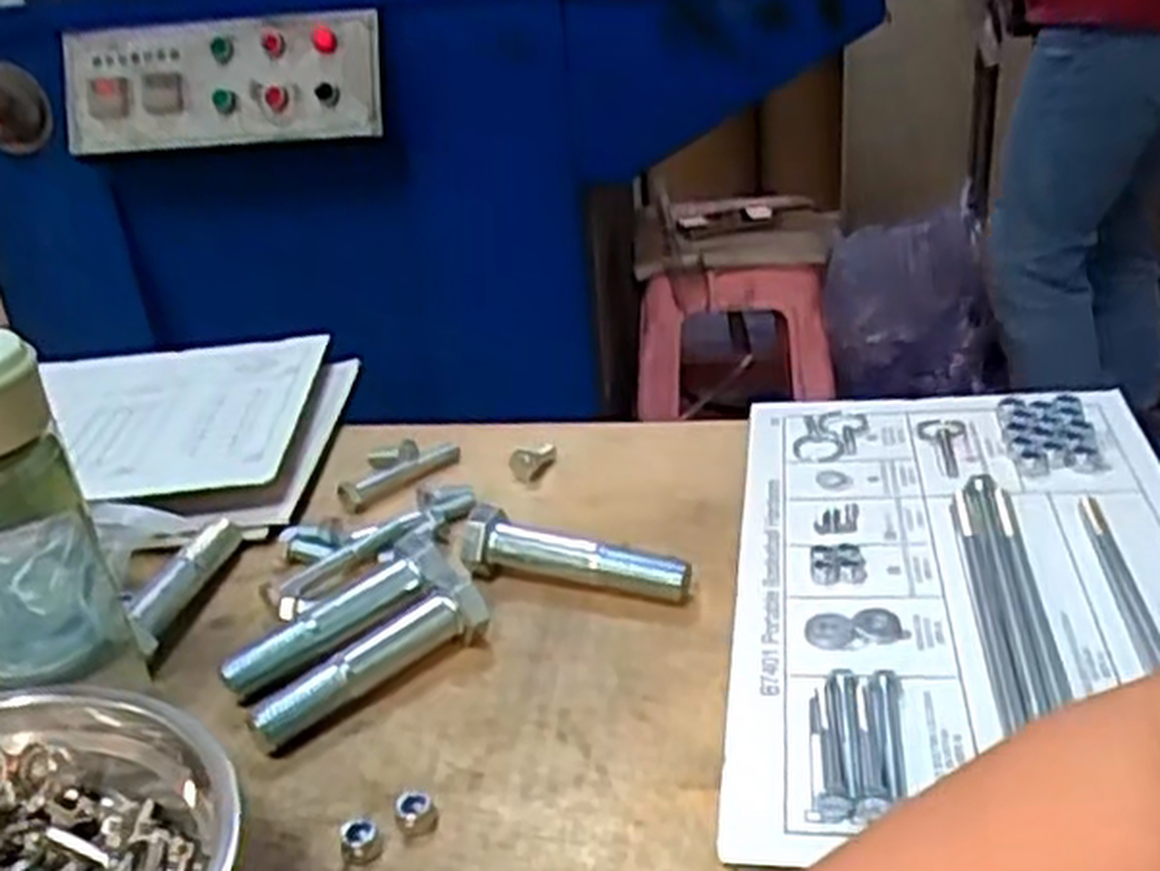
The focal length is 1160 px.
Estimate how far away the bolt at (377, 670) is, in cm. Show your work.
Edge pixels: (252, 732), (483, 599)
Physical span ~ 13.0 cm
Apparent span = sqrt((483 - 252)**2 + (732 - 599)**2) = 267 px
Distance = focal length * physical span / apparent span = 1160 * 13.0 / 267 = 56.5 cm
